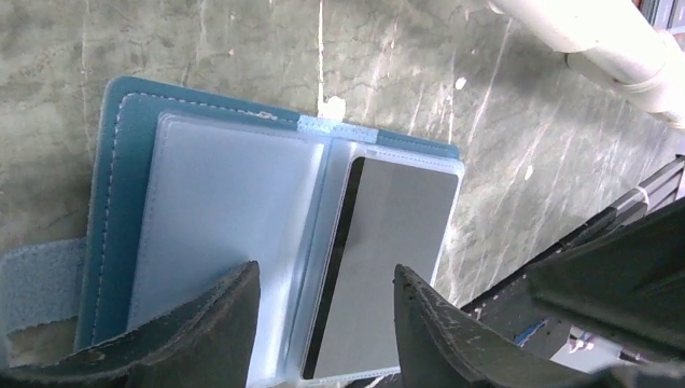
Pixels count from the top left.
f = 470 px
Between the surface at 282,278 and the surface at 433,305, the object deeper in the scene is the surface at 282,278.
The 3D distance between the surface at 114,329 and the surface at 144,14 comes to 3.2 inches.
Relative to the camera, the surface at 53,317 sits at a depth of 4.6 inches.
A straight line from the surface at 327,91 to the surface at 433,305 would be 3.4 inches long.
Weighing the surface at 284,182 against the surface at 114,329 for camera distance, the nearer is the surface at 114,329.
The distance from the camera to the surface at 327,91 is 6.4 inches.
